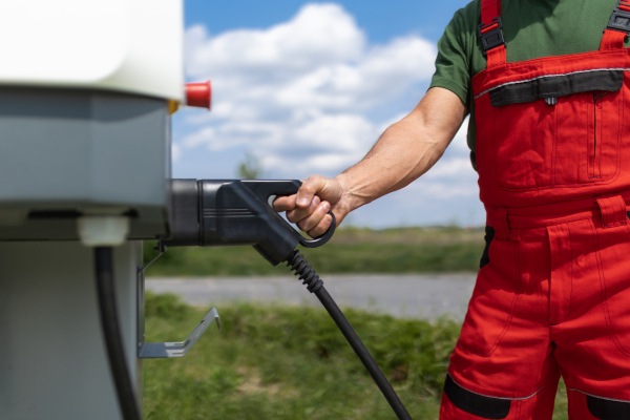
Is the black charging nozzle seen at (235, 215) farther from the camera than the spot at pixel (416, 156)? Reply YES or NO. NO.
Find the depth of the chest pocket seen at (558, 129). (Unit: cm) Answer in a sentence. In this image, the depth of the chest pocket seen at (558, 129) is roughly 171cm.
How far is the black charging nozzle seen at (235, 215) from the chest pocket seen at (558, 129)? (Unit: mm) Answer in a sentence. The estimated distance from the chest pocket seen at (558, 129) to the black charging nozzle seen at (235, 215) is 685mm.
